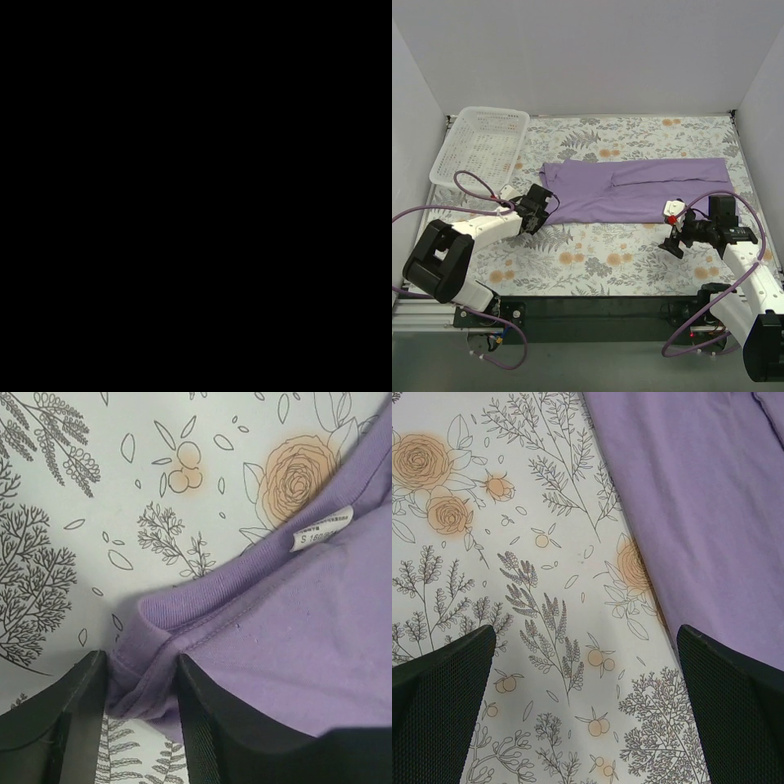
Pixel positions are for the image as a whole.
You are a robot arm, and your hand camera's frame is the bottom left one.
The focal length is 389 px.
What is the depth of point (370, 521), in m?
0.16
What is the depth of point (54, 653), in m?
0.14
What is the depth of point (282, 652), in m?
0.17
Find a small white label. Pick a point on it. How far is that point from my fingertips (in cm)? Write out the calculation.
Where the fingertips would meet: at (137, 663), depth: about 14.9 cm
Small white label: at (324, 527), depth: about 15.3 cm
Forward = object depth - fingertip depth = 15.3 - 14.9 = 0.4 cm
Right of the fingertips: about 7.4 cm
Down from the fingertips: about -5.3 cm
Distance = sqrt(forward^2 + right^2 + down^2) = sqrt(0.4^2 + 7.4^2 + (-5.3)^2) = 9.1 cm
